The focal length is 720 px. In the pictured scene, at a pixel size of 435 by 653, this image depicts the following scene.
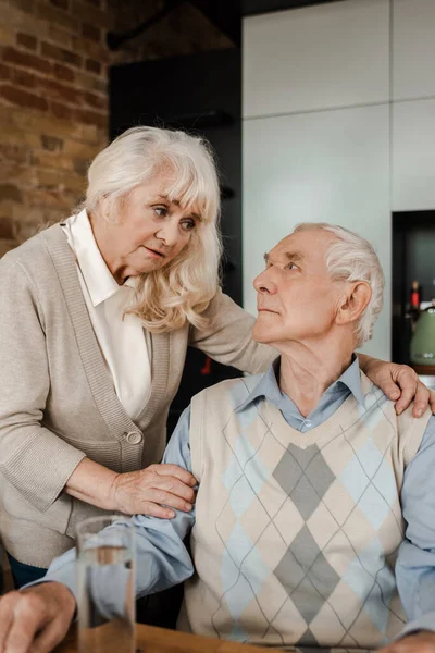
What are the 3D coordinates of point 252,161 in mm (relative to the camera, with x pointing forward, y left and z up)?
(3375, -165, 771)

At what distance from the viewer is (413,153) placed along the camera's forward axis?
309 cm

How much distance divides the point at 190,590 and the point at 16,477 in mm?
434

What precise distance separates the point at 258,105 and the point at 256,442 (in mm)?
2271

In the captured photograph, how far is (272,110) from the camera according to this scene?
3.33 m

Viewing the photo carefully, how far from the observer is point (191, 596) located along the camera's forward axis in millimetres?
1447

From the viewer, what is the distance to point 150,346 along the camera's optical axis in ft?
6.00

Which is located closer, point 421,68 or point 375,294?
point 375,294

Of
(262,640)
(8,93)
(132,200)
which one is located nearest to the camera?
(262,640)

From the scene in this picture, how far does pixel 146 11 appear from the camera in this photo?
13.0ft

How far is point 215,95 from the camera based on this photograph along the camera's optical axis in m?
3.42

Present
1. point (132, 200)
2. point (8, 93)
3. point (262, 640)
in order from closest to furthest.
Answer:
point (262, 640) < point (132, 200) < point (8, 93)

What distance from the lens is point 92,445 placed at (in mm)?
1701

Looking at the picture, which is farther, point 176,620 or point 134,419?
point 134,419

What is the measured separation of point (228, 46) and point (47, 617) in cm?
430

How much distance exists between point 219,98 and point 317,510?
2.50m

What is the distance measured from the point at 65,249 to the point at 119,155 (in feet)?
0.84

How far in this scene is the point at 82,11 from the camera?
3.47 m

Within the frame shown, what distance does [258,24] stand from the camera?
3340 mm

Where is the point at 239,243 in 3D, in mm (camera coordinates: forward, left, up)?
(3396, -105, 392)

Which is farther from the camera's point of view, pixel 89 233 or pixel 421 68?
pixel 421 68

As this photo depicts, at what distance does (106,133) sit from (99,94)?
0.19 m

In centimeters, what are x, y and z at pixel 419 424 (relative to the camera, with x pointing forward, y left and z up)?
(141, -40, -19)
